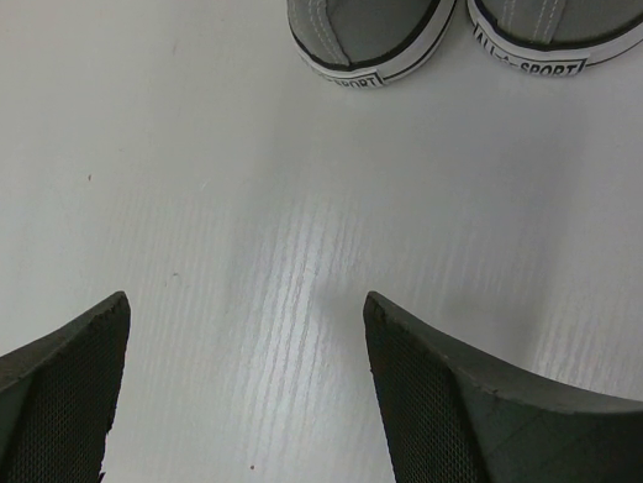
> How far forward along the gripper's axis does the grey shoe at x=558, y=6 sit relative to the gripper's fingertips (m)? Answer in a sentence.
Only counting the approach direction, the grey shoe at x=558, y=6 is forward of the fingertip plane by 0.058 m.
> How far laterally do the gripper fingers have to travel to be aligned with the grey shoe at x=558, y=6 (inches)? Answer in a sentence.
Centering the tool tip on the grey shoe at x=558, y=6 calls for a sideways translation of 3.6 in right.
